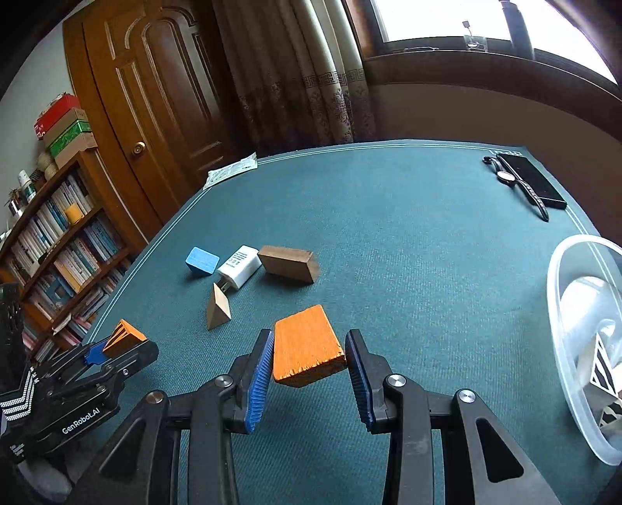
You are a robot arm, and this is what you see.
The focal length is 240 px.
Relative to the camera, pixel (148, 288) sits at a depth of 301mm.
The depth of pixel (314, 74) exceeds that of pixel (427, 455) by 614mm.
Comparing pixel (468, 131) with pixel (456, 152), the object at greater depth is pixel (468, 131).
